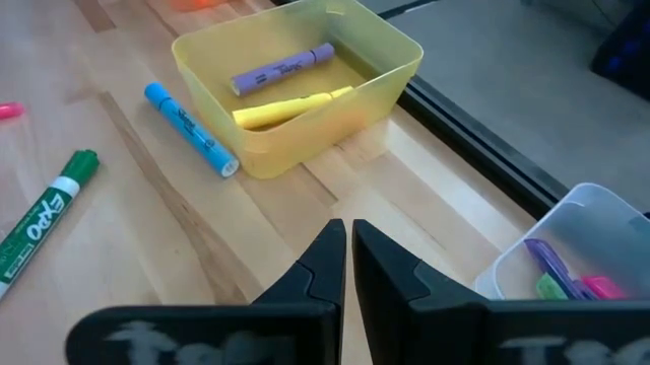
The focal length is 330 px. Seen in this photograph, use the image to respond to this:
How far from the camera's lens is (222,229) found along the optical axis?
0.798 ft

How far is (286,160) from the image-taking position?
26.7cm

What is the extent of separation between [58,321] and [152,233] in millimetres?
71

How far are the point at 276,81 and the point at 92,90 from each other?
0.565 feet

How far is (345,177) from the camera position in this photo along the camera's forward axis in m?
0.284

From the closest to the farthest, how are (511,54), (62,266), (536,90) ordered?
(62,266)
(536,90)
(511,54)

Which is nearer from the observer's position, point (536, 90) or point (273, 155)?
point (273, 155)

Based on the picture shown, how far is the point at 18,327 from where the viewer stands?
19.3 cm

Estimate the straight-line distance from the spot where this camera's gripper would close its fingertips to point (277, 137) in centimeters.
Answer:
13.5

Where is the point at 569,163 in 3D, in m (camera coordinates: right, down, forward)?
(1.131, -0.073, 1.508)

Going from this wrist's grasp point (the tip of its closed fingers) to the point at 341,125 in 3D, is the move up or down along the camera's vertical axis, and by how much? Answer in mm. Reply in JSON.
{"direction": "up", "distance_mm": 64}

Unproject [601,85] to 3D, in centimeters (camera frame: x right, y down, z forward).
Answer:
(161.4, -54.4, 190.0)

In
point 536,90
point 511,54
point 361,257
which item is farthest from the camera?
point 511,54

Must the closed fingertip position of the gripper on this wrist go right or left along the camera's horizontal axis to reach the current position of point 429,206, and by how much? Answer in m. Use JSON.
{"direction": "right", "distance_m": 0.078}

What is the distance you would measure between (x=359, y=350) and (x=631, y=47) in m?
2.503

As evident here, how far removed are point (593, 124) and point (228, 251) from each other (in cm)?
209.2

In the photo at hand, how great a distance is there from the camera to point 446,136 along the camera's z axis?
318mm

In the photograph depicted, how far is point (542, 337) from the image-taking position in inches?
1.38

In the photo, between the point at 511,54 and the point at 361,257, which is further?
the point at 511,54

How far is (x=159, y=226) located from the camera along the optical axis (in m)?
0.239

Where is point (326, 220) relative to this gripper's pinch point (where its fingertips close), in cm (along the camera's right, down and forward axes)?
(-0.8, 1.3, 14.9)

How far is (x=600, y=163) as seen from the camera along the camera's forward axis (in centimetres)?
153.0

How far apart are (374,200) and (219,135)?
0.137 m

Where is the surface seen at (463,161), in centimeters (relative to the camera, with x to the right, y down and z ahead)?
(13.1, -1.7, 31.0)

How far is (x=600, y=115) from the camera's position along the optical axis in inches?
68.60

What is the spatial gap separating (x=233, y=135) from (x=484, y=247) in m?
0.211
